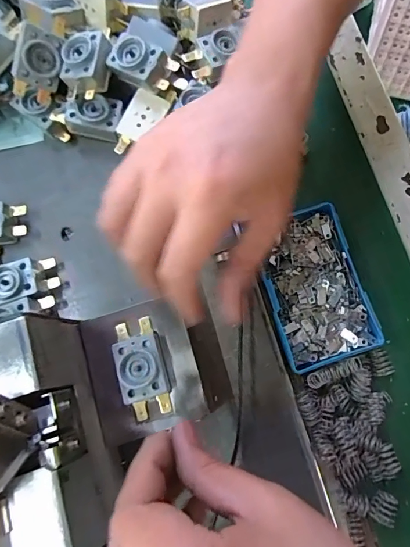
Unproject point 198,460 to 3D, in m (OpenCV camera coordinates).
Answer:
(-0.001, 0.087, 0.191)

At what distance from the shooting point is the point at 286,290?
0.999ft

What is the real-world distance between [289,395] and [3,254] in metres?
0.233

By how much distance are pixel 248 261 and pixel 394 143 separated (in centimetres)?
21.0

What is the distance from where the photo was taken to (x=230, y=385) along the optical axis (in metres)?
0.271

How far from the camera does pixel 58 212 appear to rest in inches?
12.69

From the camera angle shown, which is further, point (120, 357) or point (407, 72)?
point (407, 72)

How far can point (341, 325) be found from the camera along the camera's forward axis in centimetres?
29.0

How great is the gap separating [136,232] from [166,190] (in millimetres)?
27

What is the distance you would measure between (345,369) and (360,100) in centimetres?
23.2

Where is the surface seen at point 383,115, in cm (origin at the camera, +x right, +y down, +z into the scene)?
(15.8, -13.9, 32.7)

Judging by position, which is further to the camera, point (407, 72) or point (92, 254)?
point (407, 72)

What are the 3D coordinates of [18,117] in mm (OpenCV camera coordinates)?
(-144, -124, 339)

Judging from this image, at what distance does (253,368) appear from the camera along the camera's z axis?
0.277 meters

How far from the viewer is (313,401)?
277 mm

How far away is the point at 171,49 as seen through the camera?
30.5cm

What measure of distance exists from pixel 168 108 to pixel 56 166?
0.100 m

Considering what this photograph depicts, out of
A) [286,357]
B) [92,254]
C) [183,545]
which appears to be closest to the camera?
[183,545]

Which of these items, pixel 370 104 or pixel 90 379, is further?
pixel 370 104

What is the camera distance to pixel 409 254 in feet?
0.993

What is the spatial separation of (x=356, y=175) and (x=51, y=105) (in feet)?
0.807

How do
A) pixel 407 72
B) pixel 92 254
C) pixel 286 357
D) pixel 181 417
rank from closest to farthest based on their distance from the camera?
pixel 181 417, pixel 286 357, pixel 92 254, pixel 407 72

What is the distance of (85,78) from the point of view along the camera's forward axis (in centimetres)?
28.9
